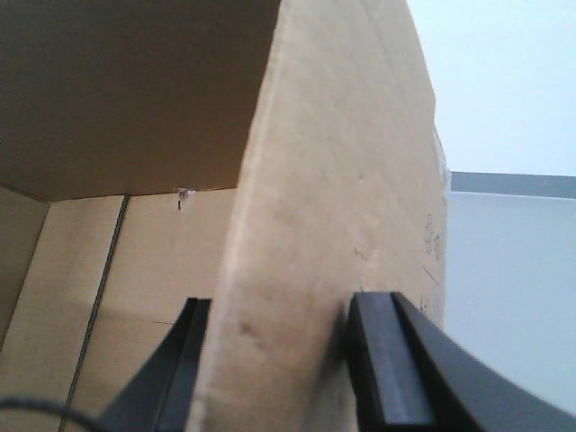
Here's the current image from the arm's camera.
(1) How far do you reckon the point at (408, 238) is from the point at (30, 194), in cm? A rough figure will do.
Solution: 41 centimeters
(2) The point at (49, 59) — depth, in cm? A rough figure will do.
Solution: 23 centimeters
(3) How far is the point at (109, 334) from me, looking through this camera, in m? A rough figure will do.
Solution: 0.38 meters
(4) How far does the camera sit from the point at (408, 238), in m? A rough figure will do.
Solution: 0.18 meters
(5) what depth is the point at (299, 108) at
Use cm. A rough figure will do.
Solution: 9 centimeters
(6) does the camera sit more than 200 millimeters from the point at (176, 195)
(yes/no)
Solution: yes
